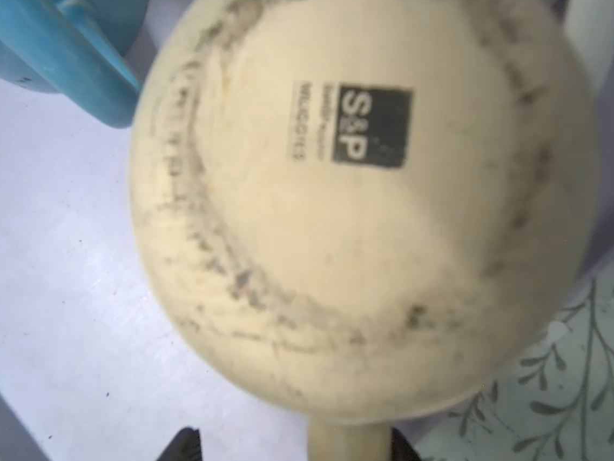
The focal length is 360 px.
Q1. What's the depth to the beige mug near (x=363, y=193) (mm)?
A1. Around 54 mm

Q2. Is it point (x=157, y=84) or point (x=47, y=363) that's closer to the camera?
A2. Point (x=157, y=84)

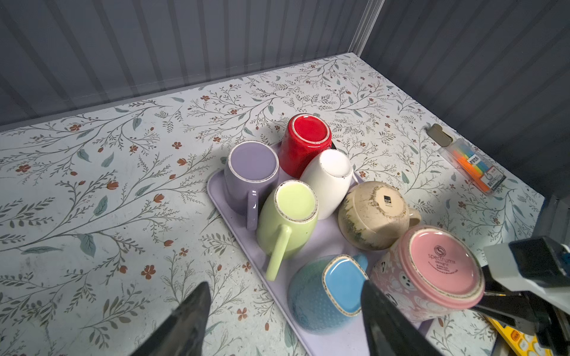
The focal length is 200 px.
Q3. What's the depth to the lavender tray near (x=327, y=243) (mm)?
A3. Around 335 mm

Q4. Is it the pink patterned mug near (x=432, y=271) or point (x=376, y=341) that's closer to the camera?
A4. Point (x=376, y=341)

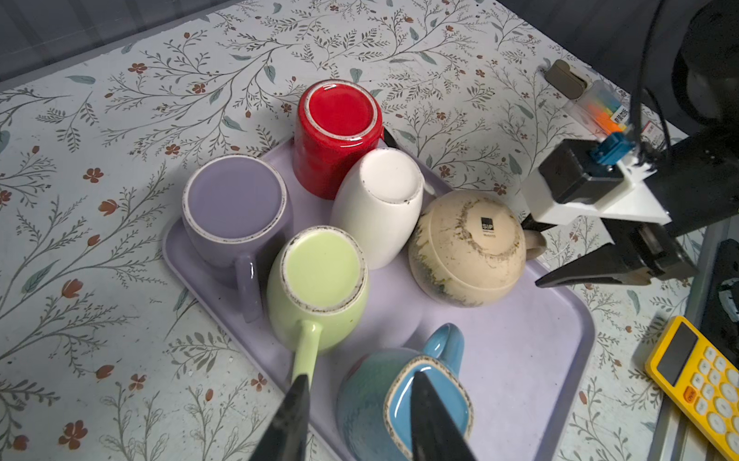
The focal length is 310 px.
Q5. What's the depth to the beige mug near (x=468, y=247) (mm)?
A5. Around 255 mm

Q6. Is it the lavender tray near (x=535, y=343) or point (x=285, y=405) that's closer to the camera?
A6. Point (x=285, y=405)

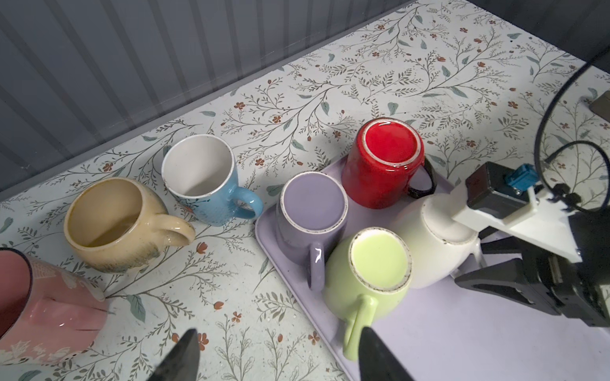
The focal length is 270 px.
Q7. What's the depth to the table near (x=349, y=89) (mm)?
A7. Around 510 mm

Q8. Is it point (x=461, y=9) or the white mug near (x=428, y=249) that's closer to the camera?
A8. The white mug near (x=428, y=249)

